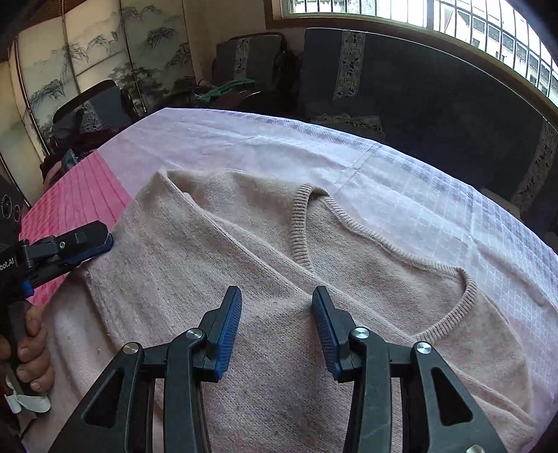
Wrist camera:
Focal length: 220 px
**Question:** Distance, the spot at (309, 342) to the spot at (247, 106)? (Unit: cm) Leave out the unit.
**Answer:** 94.6

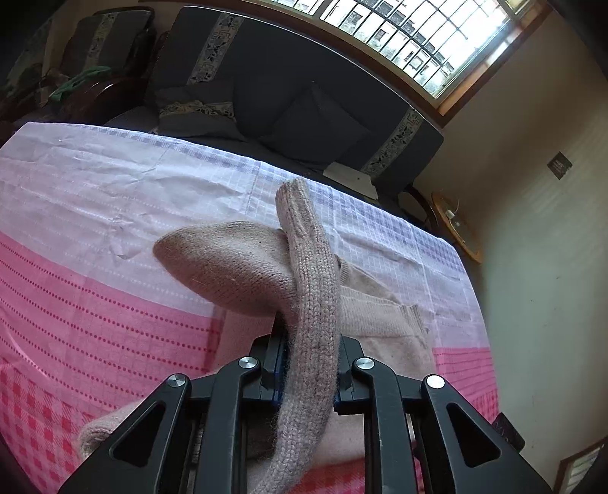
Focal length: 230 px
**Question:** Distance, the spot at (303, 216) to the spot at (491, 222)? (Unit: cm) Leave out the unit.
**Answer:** 177.8

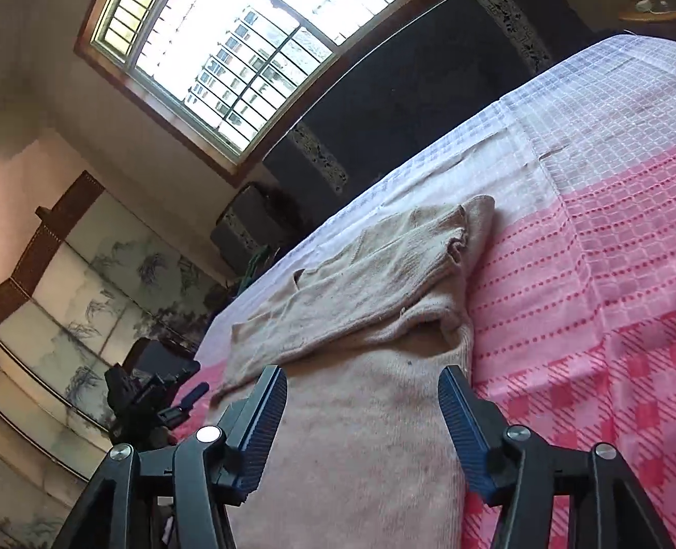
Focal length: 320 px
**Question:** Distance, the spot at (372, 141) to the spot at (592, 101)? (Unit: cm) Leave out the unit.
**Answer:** 105.7

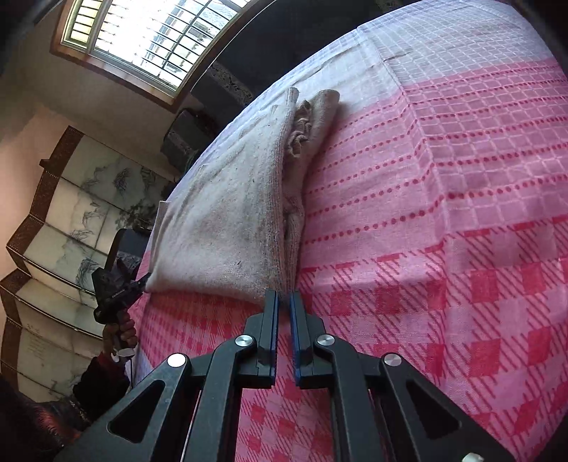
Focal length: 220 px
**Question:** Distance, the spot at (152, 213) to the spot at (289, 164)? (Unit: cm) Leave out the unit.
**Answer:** 215.9

